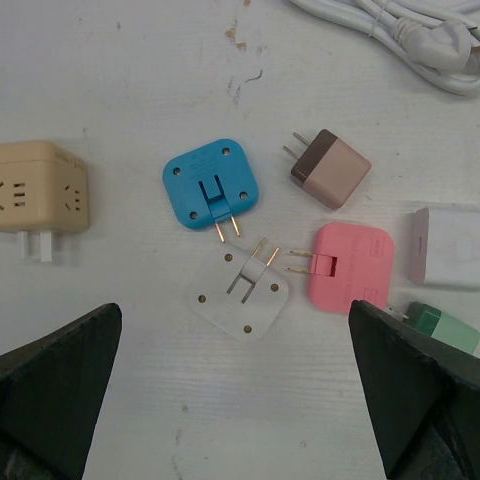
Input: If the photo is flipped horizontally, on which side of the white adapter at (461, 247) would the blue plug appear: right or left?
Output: Right
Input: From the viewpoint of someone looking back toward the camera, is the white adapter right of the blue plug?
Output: No
